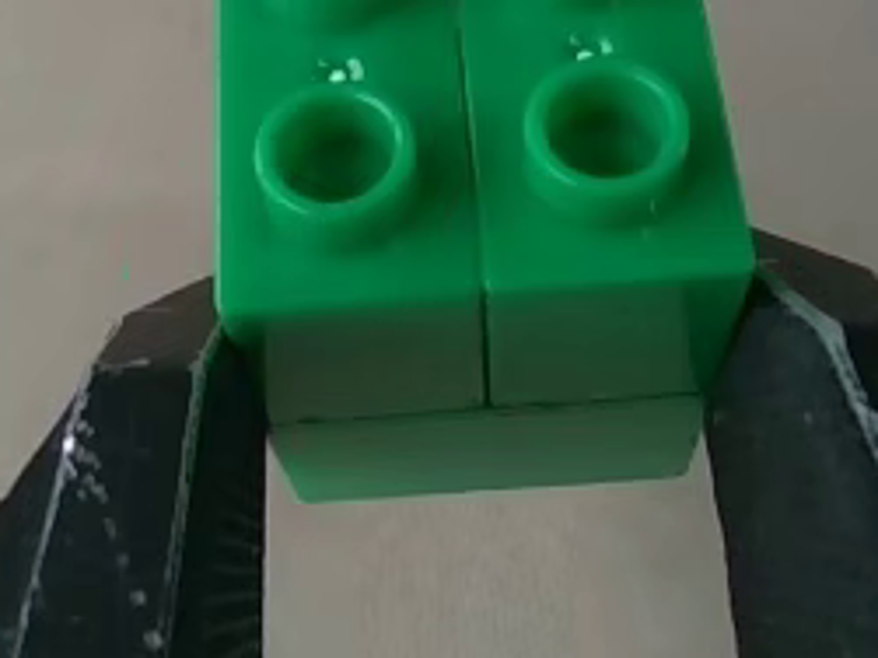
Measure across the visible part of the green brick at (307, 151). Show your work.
Physical size ≈ 1.6 cm
Endpoints: (220, 157), (468, 142)
Size in pixels = √((468 − 220)² + (157 − 142)²) = 248 px
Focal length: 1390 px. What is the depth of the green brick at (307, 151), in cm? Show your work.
Depth = focal length × physical size ÷ size in pixels = 1390 × 1.6 ÷ 248 = 9.0 cm
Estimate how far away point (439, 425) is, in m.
0.102
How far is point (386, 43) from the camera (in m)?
0.093
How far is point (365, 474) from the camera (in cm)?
11.1
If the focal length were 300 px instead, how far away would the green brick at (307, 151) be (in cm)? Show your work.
Depth = focal length × physical size ÷ size in pixels = 300 × 1.6 ÷ 248 = 1.9 cm
